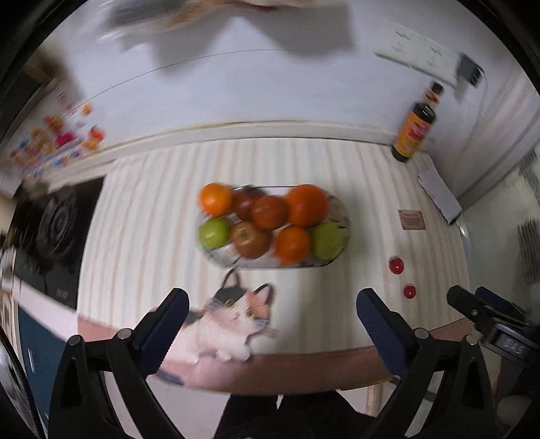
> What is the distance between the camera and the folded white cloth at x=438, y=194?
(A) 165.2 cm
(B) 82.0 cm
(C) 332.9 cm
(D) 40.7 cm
(D) 40.7 cm
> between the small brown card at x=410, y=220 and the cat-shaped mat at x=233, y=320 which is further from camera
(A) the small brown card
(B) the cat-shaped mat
(A) the small brown card
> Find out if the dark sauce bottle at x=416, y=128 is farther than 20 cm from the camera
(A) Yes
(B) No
(A) Yes
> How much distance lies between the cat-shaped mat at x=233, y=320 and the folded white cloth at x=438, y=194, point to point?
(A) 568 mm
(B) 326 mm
(A) 568 mm
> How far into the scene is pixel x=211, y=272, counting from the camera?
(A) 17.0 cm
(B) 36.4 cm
(B) 36.4 cm
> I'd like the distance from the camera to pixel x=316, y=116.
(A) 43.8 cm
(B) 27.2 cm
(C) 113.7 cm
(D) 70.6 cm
(A) 43.8 cm
